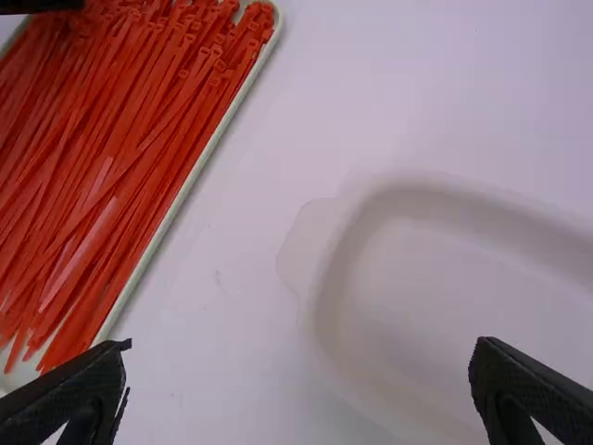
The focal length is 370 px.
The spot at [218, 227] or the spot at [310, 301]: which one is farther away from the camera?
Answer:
The spot at [218, 227].
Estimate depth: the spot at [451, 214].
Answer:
238 millimeters.
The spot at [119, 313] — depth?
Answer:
264 millimeters.
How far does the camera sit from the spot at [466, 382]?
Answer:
219 millimeters.
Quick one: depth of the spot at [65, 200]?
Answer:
288 millimeters.
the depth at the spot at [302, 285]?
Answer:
211 millimeters.
